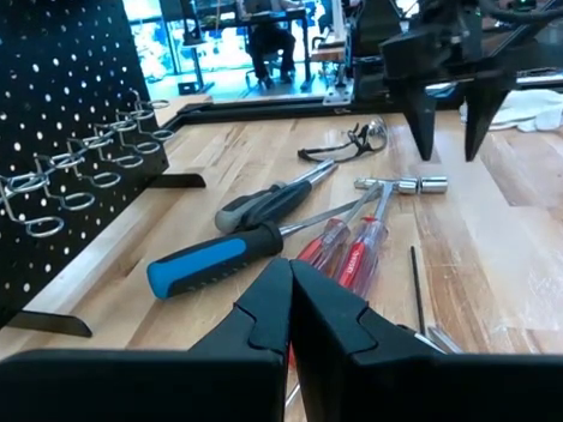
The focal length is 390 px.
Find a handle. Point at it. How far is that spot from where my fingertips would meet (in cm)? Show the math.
Where the fingertips would meet: at (289, 278), depth ≈ 11.0 cm
Handle: at (203, 264), depth ≈ 33.1 cm
Forward = object depth − fingertip depth = 33.1 − 11.0 = 22.1 cm
Right of the fingertips ≈ -5.2 cm
Down from the fingertips ≈ 2.7 cm
Straight-line distance = √(forward² + right² + down²) = √(22.1² + (-5.2)² + 2.7²) = 22.9 cm
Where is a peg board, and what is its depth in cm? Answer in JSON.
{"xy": [5, 67], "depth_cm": 30.0}
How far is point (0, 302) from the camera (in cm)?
30.7
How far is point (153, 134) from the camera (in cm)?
48.5
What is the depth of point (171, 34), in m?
3.684
